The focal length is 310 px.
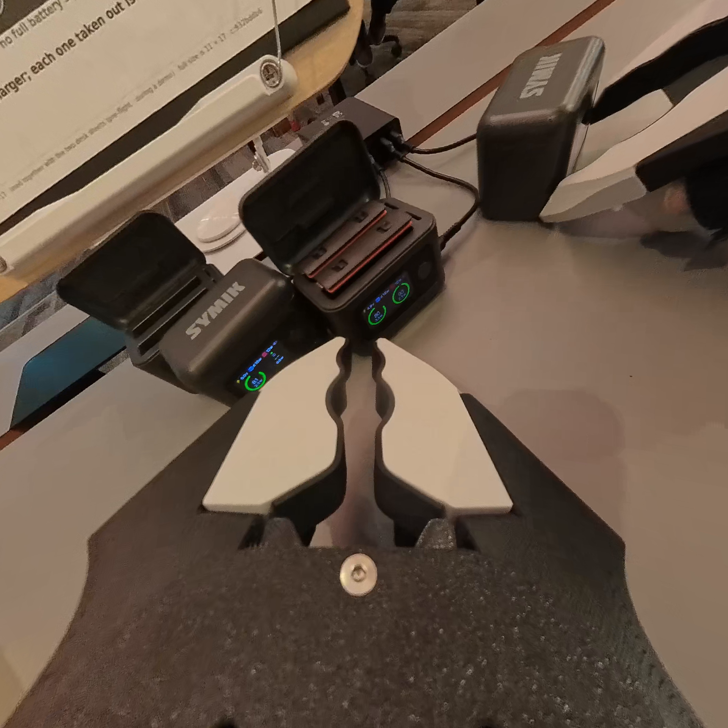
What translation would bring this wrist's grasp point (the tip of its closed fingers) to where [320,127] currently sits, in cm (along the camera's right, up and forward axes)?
(-4.3, 22.8, 16.4)

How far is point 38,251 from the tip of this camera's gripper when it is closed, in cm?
19.9

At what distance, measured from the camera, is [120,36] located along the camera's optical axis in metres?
0.157

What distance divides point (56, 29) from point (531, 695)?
0.294 metres

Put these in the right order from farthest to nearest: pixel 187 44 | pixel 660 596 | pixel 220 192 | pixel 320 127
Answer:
1. pixel 220 192
2. pixel 320 127
3. pixel 187 44
4. pixel 660 596

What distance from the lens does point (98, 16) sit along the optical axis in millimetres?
153

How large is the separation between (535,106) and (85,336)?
16.66 inches

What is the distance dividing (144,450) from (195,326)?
0.383 feet

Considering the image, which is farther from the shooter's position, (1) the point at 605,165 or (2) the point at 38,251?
(2) the point at 38,251

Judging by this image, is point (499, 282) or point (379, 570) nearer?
point (379, 570)

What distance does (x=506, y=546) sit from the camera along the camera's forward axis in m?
0.057

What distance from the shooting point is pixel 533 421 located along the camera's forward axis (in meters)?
0.140

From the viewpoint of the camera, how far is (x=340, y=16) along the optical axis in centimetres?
17.5

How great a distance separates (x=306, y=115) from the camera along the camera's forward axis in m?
2.168

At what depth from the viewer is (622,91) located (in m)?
0.170

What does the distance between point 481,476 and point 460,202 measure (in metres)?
0.217

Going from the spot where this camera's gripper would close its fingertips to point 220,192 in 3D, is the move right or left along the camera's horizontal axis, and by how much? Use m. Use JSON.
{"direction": "left", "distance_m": 0.168}

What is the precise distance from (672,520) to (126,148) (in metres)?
0.311

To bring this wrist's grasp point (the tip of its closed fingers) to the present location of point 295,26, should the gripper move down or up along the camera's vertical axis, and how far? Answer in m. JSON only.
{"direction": "up", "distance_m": 0.179}

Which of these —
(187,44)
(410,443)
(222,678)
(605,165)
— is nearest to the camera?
(222,678)

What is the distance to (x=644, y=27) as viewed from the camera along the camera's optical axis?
0.807 feet

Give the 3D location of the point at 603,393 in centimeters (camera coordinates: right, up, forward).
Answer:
(10.6, -1.3, 13.5)

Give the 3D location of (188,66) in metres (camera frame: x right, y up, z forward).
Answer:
(-0.096, 0.162, 0.167)

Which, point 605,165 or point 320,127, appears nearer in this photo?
point 605,165

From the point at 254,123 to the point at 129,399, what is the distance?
0.222 metres

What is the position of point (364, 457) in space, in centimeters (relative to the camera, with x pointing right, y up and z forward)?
(0.0, -4.9, 15.9)

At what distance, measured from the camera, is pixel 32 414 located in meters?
0.286
